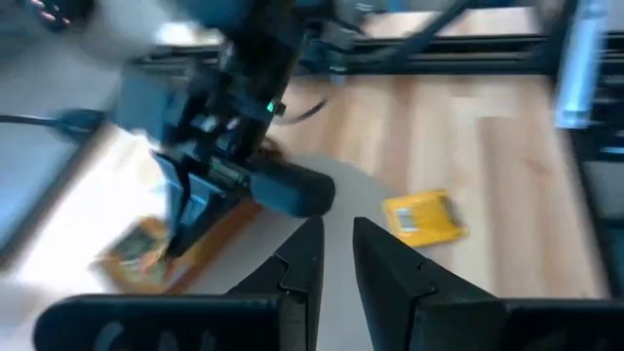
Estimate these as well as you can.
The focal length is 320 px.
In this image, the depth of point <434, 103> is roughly 475 mm.
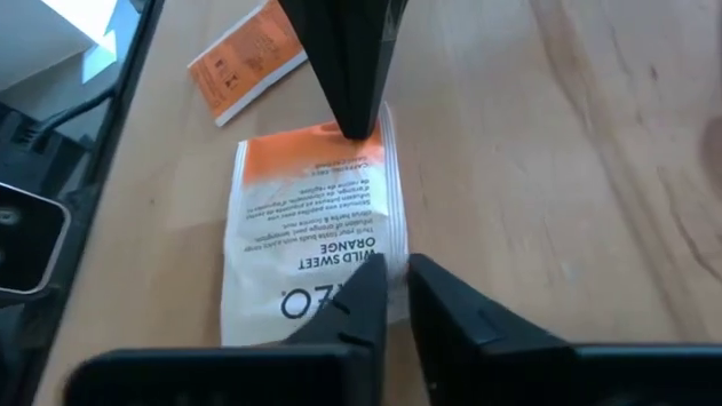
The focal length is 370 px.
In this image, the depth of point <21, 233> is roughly 159 mm.
